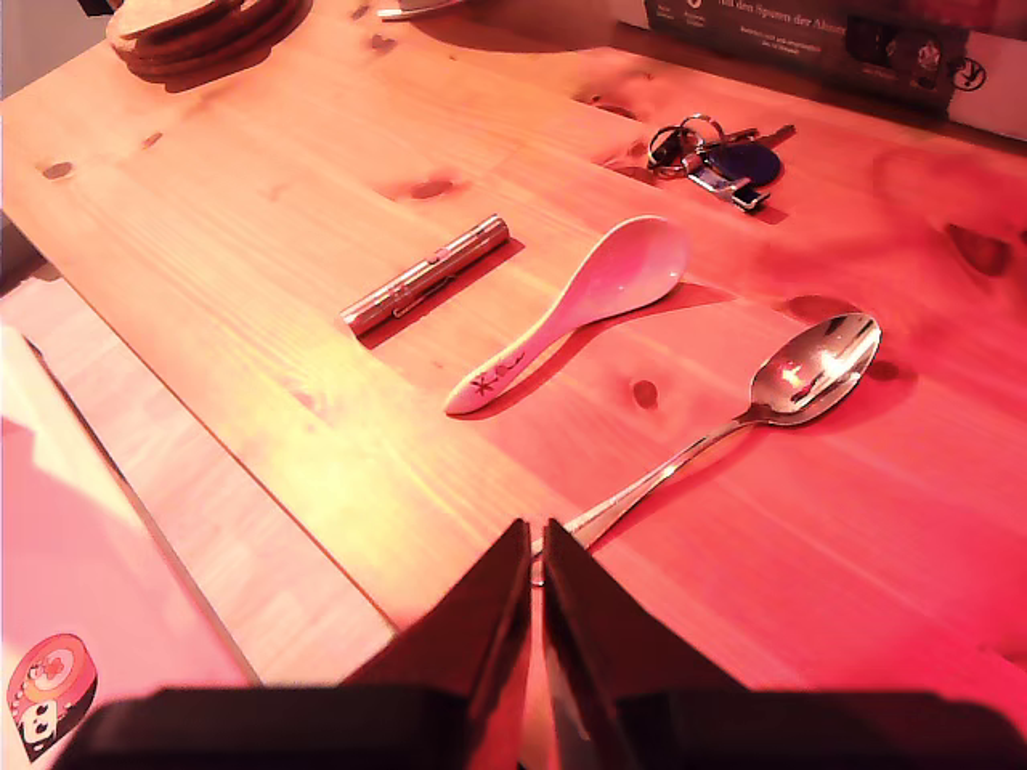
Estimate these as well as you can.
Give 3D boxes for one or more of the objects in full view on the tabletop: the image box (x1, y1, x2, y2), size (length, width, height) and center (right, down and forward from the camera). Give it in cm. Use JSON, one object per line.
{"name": "white ceramic spoon", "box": [444, 217, 690, 415], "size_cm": [14.6, 2.8, 4.1], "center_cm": [2.4, -3.6, 37.1]}

